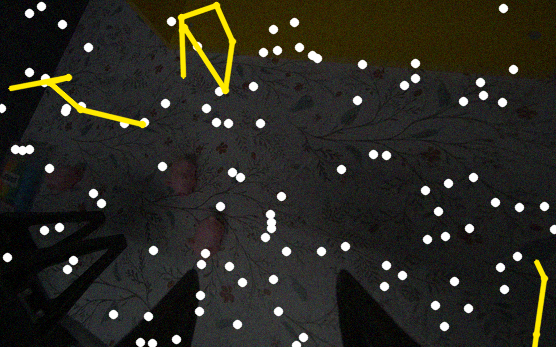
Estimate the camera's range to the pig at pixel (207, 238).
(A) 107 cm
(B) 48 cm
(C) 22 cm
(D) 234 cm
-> C
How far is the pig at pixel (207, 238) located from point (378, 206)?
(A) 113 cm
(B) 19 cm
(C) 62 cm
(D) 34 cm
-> B
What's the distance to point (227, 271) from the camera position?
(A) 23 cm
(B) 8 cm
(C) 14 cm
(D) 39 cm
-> A
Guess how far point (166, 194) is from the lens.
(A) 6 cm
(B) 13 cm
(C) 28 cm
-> C
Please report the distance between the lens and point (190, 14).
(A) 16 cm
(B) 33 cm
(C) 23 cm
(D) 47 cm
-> B
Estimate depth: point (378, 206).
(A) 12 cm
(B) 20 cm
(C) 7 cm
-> B
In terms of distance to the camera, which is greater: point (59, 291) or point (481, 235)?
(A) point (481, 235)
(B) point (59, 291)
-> B
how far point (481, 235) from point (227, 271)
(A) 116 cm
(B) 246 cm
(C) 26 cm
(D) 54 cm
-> C
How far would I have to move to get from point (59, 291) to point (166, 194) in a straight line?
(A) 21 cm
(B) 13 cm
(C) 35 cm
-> A
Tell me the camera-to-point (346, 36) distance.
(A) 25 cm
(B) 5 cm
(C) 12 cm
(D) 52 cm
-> A
